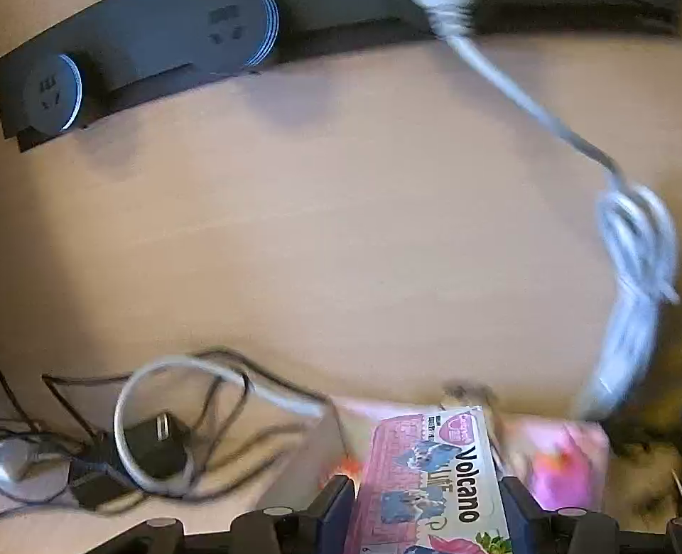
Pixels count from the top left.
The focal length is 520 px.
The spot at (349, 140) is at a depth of 0.34 m.
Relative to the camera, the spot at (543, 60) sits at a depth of 0.29 m.
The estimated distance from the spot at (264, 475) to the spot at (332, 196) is 0.23 m.
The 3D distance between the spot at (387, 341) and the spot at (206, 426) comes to 0.19 m.
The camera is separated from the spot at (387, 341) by 0.39 m.
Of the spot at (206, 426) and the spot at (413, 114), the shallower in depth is the spot at (413, 114).
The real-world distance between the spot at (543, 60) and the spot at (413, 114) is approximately 0.09 m.
